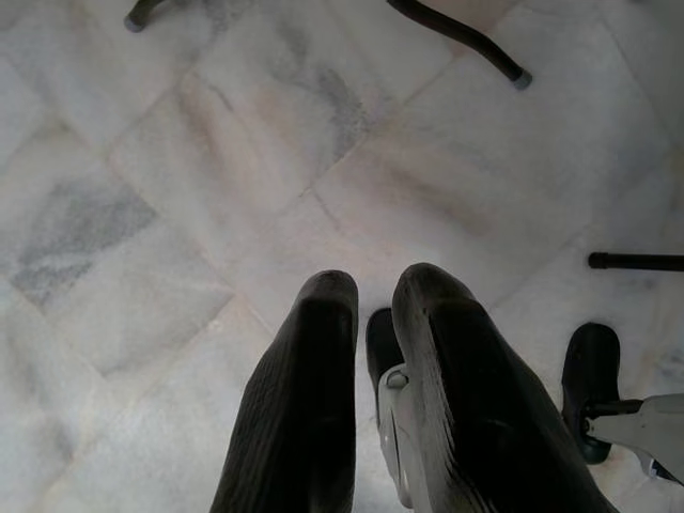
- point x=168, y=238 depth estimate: 68 cm
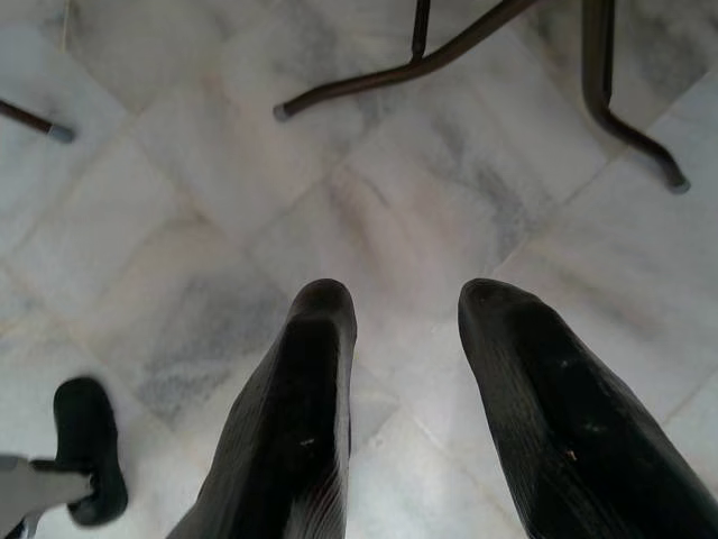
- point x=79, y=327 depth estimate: 65 cm
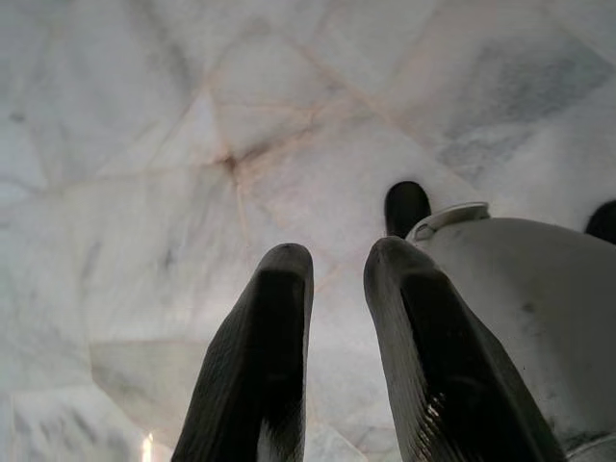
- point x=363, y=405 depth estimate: 67 cm
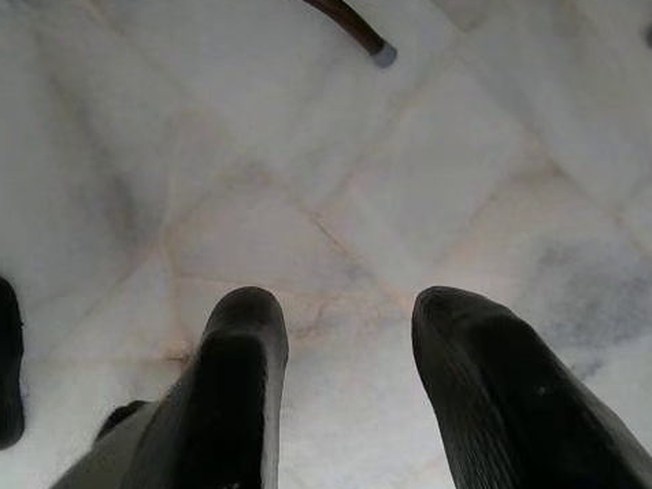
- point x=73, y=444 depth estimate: 60 cm
